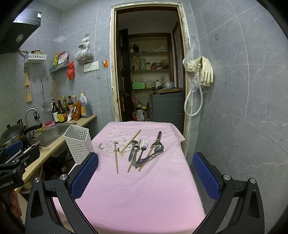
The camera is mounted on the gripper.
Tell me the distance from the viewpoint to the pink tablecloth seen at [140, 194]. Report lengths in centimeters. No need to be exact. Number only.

28

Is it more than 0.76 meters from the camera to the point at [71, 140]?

no

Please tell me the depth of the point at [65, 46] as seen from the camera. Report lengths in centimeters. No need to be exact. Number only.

81

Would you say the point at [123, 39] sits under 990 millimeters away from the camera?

no

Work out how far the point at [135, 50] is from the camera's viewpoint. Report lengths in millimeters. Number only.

1951

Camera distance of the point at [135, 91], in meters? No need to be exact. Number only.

2.32

